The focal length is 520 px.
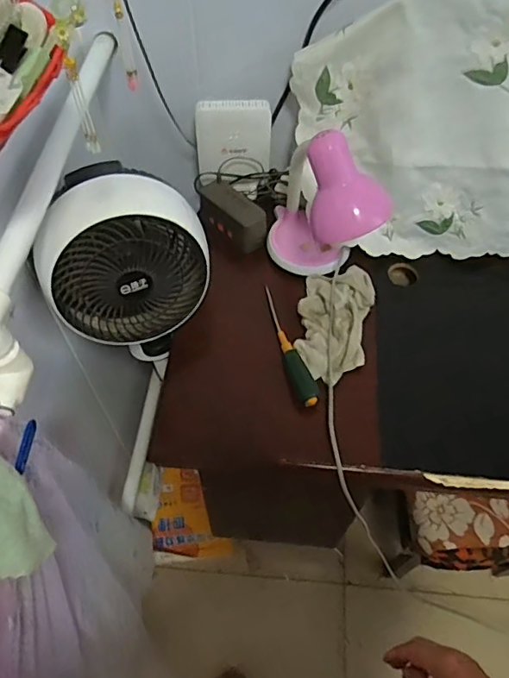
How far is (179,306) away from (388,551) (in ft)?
3.286

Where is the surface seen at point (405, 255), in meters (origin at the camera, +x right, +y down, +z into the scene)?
(0.267, -0.148, 0.922)

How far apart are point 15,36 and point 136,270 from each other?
331 millimetres

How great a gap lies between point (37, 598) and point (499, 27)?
38.46 inches

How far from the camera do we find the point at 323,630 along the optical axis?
4.239ft

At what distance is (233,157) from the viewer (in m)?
0.942

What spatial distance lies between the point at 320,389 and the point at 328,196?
0.274 m

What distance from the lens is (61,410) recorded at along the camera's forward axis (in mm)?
887

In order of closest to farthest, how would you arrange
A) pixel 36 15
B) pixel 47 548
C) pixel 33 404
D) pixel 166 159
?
pixel 36 15
pixel 47 548
pixel 33 404
pixel 166 159

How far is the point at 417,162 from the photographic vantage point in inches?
33.46

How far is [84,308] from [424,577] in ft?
3.743

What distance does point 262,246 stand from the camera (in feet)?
2.987

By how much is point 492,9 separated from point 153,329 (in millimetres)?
679

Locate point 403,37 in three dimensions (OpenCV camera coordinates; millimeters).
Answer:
(219, -443, 765)

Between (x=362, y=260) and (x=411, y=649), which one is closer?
(x=411, y=649)

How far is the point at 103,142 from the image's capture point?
3.359 ft

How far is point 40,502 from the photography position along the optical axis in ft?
2.121

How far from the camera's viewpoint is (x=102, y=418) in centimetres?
114.1

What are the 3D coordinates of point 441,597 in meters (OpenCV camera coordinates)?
(0.482, 0.667, 1.343)

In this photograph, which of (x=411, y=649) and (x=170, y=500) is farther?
(x=170, y=500)

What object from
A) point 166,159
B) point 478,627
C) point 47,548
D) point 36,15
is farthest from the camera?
point 478,627

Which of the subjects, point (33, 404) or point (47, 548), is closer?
point (47, 548)

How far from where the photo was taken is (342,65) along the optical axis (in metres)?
0.811
